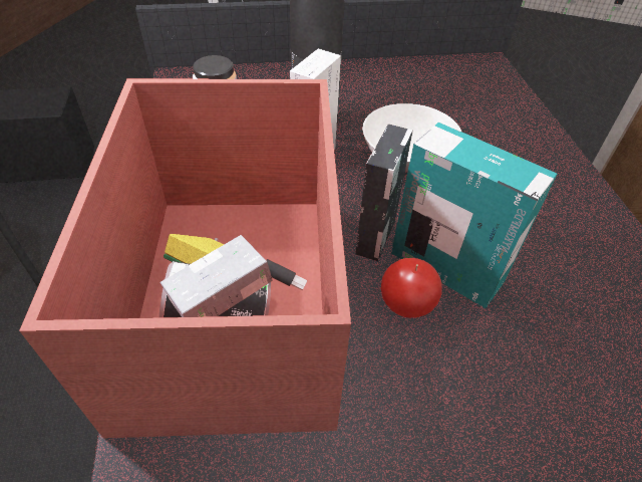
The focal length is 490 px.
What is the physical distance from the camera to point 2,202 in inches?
82.10

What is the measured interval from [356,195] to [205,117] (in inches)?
11.07

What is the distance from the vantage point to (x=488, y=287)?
2.142ft

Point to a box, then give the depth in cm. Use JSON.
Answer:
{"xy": [467, 210], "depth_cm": 59.9}

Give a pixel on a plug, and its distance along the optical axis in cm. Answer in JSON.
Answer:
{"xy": [286, 275], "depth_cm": 55.7}

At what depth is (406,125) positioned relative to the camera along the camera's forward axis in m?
0.93

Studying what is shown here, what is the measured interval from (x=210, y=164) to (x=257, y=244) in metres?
0.14

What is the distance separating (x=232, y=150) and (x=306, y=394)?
0.38 m

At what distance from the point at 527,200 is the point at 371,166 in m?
0.18

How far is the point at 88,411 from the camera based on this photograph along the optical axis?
0.50 m

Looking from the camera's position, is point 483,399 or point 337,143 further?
point 337,143

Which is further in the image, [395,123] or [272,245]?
[395,123]

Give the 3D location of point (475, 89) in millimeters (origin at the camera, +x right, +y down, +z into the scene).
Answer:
(335, -326, 1068)

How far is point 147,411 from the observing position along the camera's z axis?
502 millimetres

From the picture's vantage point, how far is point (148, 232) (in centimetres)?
69.6

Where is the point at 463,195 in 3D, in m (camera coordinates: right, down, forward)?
(0.171, -0.054, 0.590)

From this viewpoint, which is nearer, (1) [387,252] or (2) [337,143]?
(1) [387,252]

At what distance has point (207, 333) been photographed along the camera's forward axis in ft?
1.31

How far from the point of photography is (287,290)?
688 millimetres
